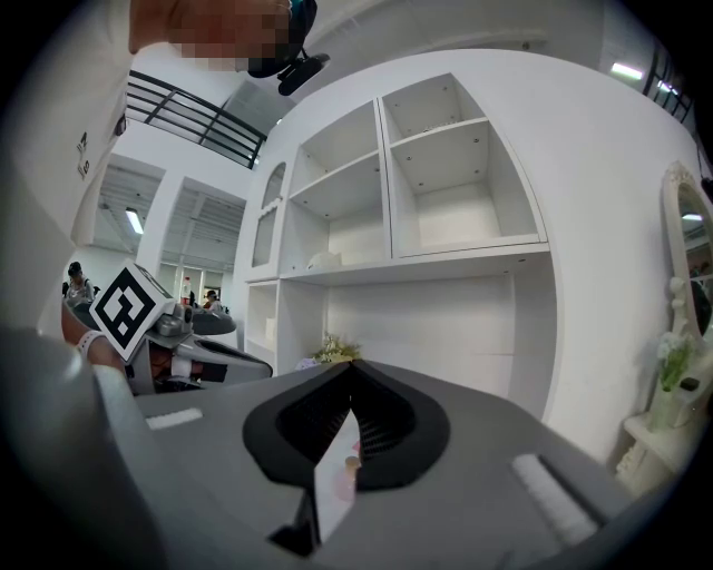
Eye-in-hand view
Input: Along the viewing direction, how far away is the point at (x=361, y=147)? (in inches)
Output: 25.6in.
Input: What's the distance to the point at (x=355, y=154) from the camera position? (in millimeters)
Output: 691mm.
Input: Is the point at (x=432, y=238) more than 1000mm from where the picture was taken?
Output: No.
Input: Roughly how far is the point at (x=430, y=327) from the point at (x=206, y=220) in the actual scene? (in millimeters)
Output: 3507mm.
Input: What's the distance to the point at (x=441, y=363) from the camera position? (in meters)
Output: 0.455m.
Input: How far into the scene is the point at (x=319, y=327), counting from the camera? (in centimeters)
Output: 68.9cm.
